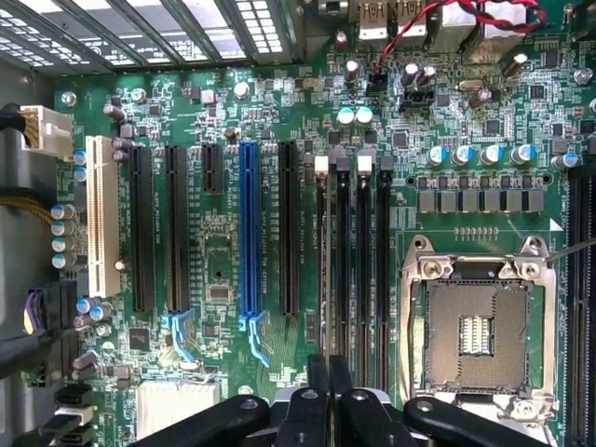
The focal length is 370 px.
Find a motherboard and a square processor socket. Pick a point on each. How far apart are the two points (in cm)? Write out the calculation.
Motherboard: at (274, 216), depth ≈ 19.7 cm
Square processor socket: at (477, 318), depth ≈ 18.7 cm
Gap in the image plane ≈ 11.7 cm
Depth gap = 19.7 − 18.7 = 1.0 cm
Total distance = √(gap in the image plane² + depth gap²) = √(11.7² + 1.0²) = 11.7 cm
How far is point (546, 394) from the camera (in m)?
0.183
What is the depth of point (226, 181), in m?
0.200
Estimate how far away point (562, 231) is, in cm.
18.2
